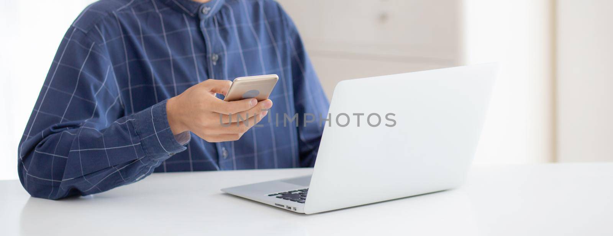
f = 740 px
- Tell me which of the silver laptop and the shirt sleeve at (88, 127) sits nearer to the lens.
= silver laptop
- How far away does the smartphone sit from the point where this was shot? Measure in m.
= 1.23
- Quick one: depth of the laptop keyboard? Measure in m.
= 1.33
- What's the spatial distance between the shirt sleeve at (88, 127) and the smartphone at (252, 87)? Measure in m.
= 0.44
